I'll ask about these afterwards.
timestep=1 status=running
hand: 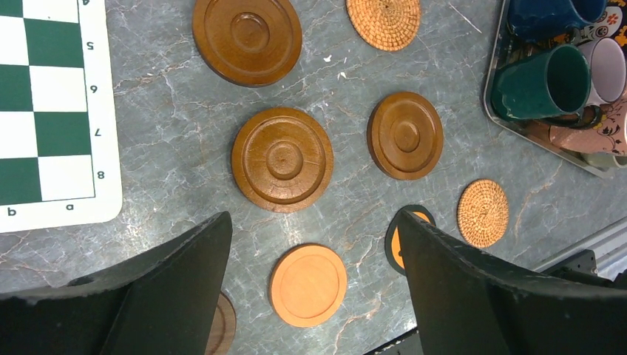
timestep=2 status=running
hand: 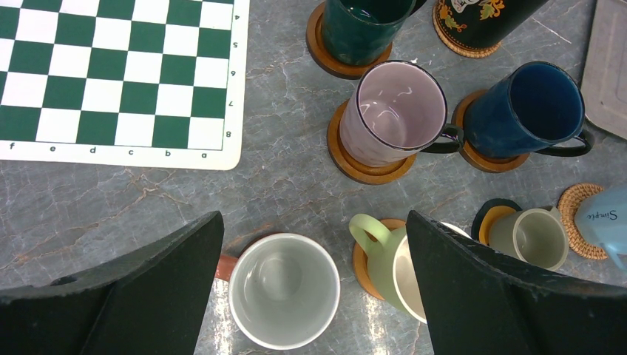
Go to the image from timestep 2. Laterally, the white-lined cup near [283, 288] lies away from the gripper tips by 3.4 centimetres left.
